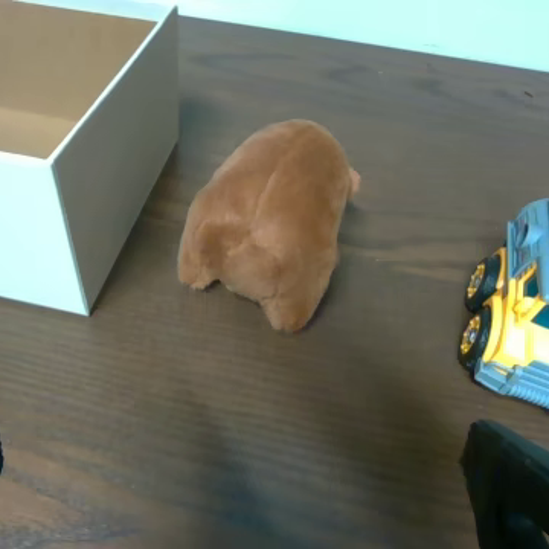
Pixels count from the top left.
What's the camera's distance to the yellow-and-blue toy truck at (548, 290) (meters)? It's roughly 0.220 meters from the lens.
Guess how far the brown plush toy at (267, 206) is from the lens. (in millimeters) About 233 millimeters.
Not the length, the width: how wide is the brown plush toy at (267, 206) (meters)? Looks like 0.071 meters.
